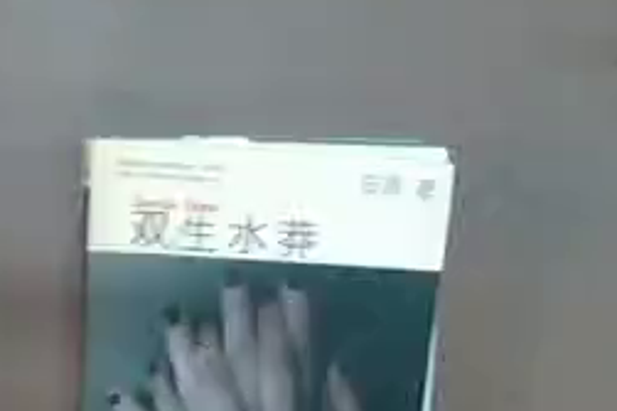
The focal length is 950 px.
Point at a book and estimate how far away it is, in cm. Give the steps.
Pixel: (264, 274)
Edges: (83, 378), (432, 388)
Size in pixels = sqrt((432 - 83)**2 + (388 - 378)**2) = 349 px
Physical size ~ 16.6 cm
Distance = focal length * physical size / size in pixels = 950 * 16.6 / 349 = 45.2 cm
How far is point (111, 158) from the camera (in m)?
0.424
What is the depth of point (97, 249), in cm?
43.3
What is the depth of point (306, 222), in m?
0.434
